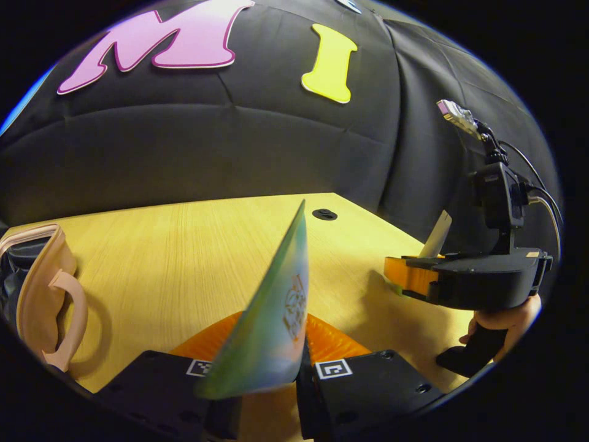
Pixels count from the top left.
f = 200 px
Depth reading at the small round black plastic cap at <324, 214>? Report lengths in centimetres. 39.9 centimeters.
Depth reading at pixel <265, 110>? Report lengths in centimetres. 31.1 centimeters.
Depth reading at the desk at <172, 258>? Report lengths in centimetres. 21.8 centimeters.
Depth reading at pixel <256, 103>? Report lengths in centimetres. 29.4 centimeters.
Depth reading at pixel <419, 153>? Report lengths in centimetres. 52.3 centimeters.
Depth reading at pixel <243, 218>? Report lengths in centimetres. 34.3 centimeters.
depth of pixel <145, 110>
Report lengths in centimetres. 20.3 centimeters.
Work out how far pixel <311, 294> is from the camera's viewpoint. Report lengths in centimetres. 20.2 centimeters.
